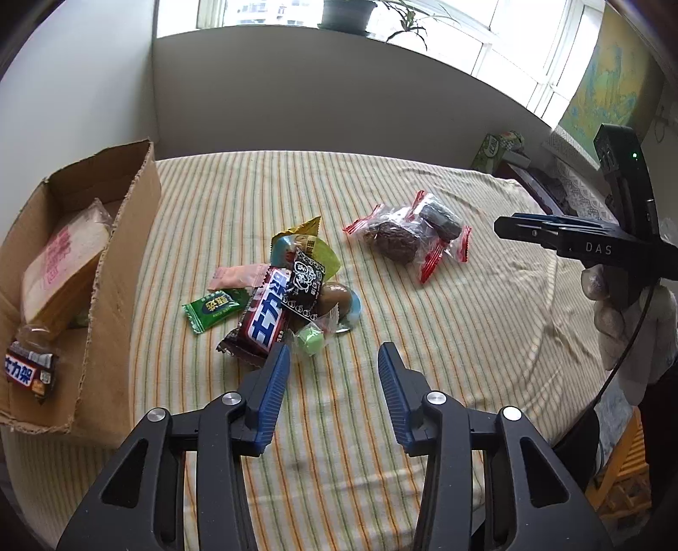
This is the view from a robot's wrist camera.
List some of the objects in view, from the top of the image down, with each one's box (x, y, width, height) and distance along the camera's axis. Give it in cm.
1. cardboard box: [470, 131, 59, 44]; 73.5 cm
2. yellow snack packet: [270, 217, 71, 63]; 19.0 cm
3. black snack packet: [283, 249, 42, 72]; 15.9 cm
4. pink candy wrapper: [207, 264, 62, 27]; 17.0 cm
5. brown packaged egg: [315, 282, 37, 37]; 17.4 cm
6. green candy wrapper: [182, 289, 68, 45]; 15.9 cm
7. green candy wrapper: [296, 322, 29, 34]; 15.1 cm

